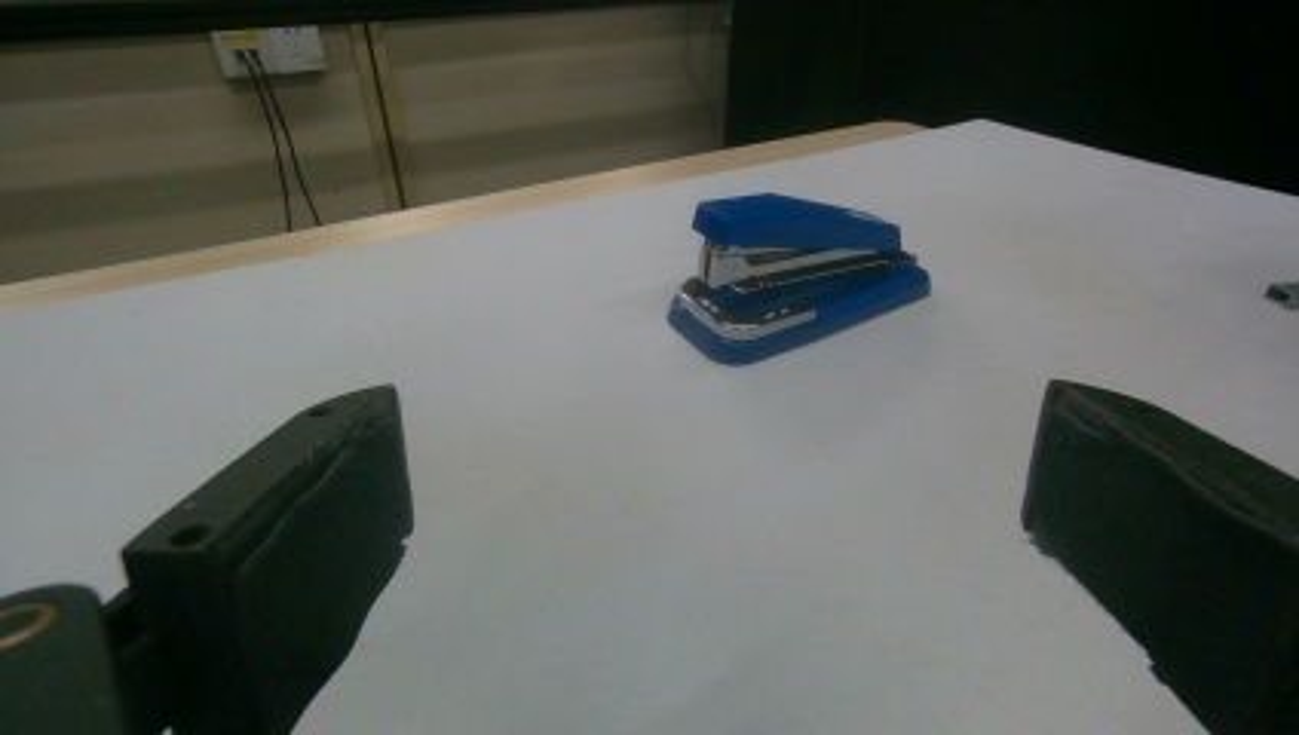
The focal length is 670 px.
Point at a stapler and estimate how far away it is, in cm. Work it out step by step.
Pixel: (798, 274)
Opposite edges: (672, 303), (890, 221)
Size in pixels = sqrt((890 - 672)**2 + (303 - 221)**2) = 233 px
Real size ~ 11.4 cm
Depth = focal length * real size / size in pixels = 670 * 11.4 / 233 = 32.8 cm
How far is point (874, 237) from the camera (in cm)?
31.7
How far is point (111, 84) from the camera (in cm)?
108.7
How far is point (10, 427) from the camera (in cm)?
25.3
